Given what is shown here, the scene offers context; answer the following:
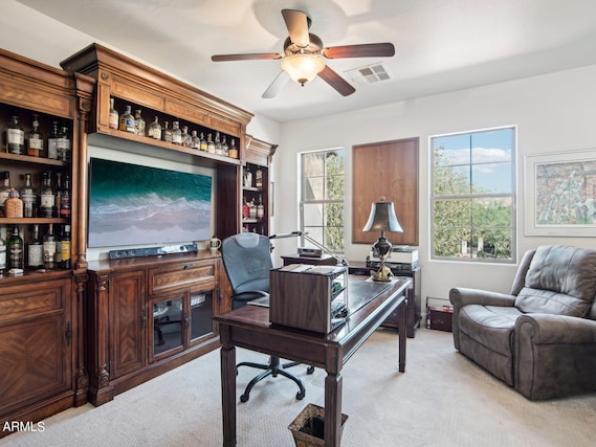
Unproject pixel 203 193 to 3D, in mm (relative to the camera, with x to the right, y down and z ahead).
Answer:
(-1027, -331, 3557)

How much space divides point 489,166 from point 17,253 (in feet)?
14.3

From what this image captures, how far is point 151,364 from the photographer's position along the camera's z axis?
8.50ft

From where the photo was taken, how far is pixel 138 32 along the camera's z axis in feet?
8.31

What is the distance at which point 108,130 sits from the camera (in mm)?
2332

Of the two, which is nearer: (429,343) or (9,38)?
(9,38)

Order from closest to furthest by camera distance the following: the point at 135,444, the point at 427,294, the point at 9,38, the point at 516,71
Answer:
the point at 135,444
the point at 9,38
the point at 516,71
the point at 427,294

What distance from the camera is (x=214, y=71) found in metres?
3.20

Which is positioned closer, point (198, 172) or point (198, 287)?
point (198, 287)

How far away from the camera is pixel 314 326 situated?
55.3 inches

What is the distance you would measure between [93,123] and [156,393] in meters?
1.97

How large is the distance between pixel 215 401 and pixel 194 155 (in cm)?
210

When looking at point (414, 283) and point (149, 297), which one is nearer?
point (149, 297)

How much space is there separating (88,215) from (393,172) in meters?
3.28

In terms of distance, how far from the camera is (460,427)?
75.5 inches

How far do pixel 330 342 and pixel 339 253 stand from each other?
3.25 metres

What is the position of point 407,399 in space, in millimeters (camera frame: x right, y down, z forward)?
(769, 1226, 2233)

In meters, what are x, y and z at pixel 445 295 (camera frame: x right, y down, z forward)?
(1.74, 0.85, 3.76)

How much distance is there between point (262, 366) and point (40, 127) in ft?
7.75

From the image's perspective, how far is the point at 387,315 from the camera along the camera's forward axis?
80.3 inches

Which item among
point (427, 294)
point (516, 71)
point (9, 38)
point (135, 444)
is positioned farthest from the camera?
point (427, 294)

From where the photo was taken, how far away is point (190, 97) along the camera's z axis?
2893 mm

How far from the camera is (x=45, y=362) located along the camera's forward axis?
210 centimetres
